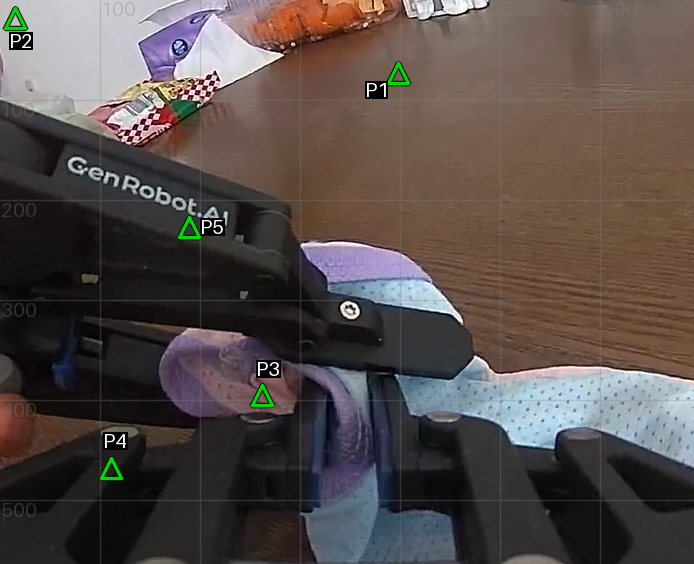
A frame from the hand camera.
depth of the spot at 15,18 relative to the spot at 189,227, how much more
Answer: approximately 145.6 cm
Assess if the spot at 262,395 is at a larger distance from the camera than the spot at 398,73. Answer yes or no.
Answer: no
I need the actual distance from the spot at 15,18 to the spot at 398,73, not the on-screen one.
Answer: approximately 159.1 cm
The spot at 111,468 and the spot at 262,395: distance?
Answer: approximately 8.3 cm
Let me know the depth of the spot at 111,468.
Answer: approximately 7.8 cm
